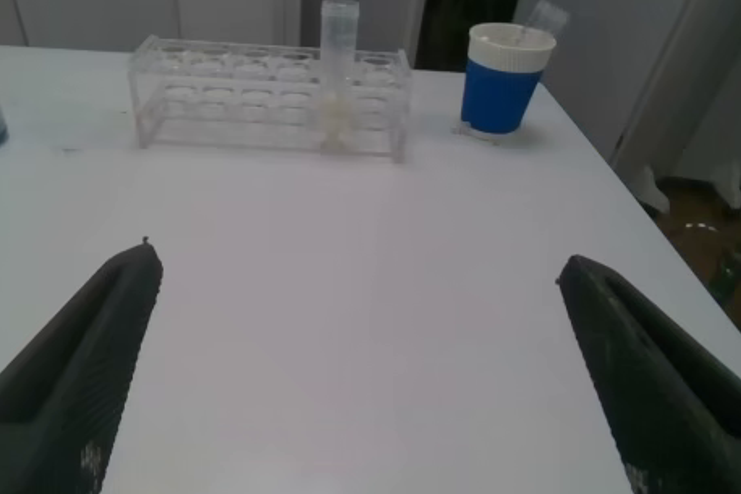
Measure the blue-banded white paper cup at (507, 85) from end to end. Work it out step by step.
Actual size ≈ 10.2 cm
Opposite edges: (502, 134), (514, 24)
Apparent size = √((514 - 502)² + (134 - 24)²) = 111 px
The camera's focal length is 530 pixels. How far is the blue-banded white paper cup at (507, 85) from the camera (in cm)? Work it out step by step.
Depth = focal length · actual size / apparent size = 530 · 10.2 / 111 = 48.7 cm
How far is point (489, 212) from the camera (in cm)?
41.8
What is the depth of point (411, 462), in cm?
24.9
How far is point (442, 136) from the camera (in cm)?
51.9
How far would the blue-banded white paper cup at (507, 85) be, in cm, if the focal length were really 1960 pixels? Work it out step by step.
Depth = focal length · actual size / apparent size = 1960 · 10.2 / 111 = 180.1 cm
